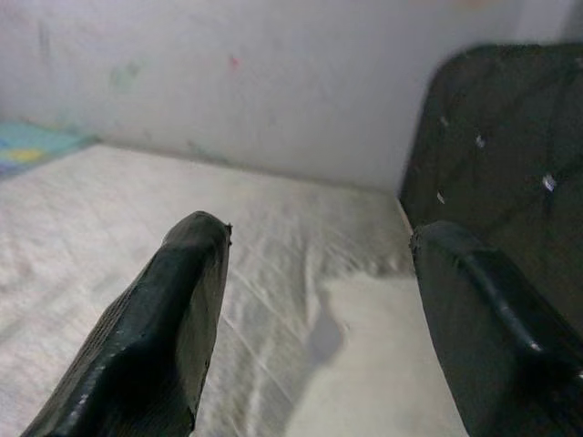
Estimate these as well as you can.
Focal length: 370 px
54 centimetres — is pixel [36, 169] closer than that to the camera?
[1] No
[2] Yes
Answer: 1
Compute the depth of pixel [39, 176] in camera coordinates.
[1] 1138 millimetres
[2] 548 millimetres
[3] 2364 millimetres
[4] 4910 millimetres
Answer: 1
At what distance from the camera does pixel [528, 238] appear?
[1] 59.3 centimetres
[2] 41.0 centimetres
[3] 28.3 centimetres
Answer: 1
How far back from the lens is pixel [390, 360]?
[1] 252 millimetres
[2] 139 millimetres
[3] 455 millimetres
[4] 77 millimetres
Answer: 3
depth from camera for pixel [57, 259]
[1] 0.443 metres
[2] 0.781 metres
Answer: 2
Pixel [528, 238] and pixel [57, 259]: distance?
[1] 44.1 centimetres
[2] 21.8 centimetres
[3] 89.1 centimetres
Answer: 3
